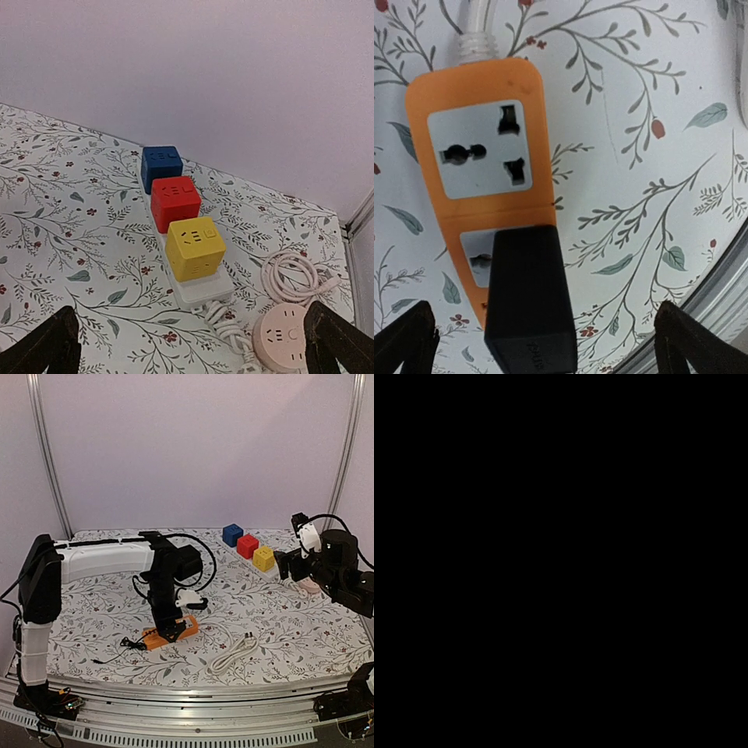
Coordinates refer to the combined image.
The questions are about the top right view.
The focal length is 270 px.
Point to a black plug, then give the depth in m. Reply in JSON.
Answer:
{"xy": [529, 300], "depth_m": 0.073}

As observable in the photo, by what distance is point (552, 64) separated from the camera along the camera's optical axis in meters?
0.107

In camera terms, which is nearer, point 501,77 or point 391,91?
point 501,77

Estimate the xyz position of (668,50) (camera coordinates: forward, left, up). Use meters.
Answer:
(0.110, -0.053, 0.065)

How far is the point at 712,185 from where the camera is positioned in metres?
0.148

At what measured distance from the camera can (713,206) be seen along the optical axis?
0.156 m

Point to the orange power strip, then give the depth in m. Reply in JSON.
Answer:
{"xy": [480, 156], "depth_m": 0.092}

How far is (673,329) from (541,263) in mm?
54

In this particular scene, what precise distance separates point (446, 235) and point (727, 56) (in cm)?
16.5

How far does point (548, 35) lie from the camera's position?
0.101 metres

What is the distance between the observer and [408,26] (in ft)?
0.292

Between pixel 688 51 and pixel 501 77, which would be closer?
pixel 501 77

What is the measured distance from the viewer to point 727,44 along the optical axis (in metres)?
0.110

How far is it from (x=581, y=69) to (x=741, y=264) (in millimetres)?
212

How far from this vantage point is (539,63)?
10.6cm

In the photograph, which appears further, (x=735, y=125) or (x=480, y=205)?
(x=735, y=125)

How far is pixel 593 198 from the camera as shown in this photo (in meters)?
0.140

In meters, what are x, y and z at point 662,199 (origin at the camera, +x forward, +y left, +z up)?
(0.147, -0.058, -0.007)

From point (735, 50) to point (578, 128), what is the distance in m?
0.101
